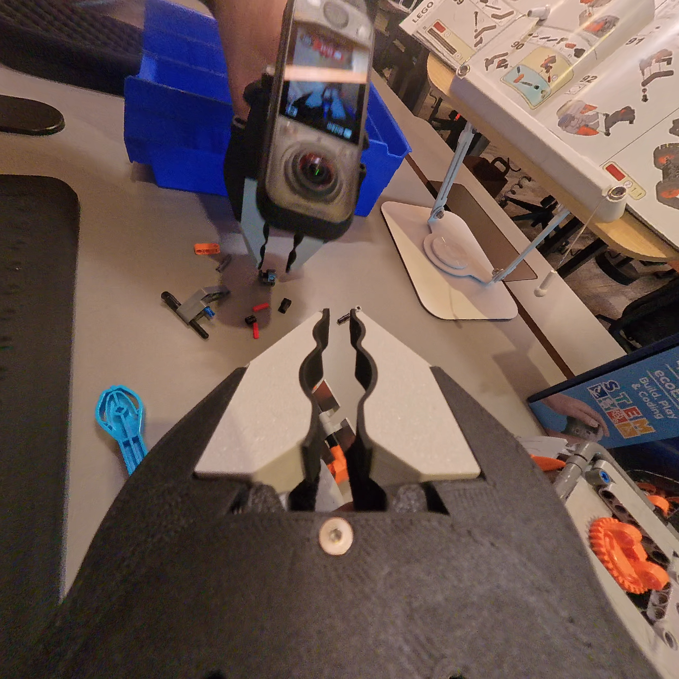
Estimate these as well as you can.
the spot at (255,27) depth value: 0.172 m
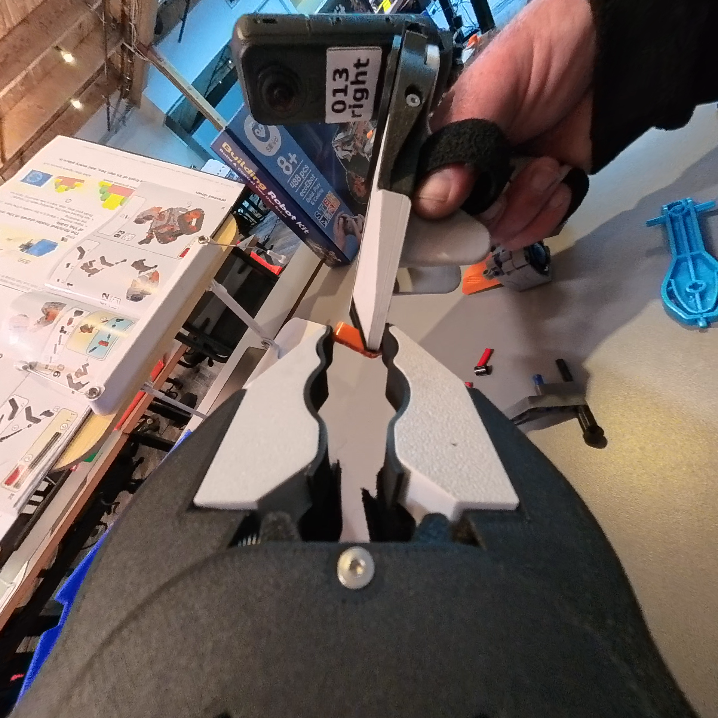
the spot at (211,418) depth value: 0.083 m
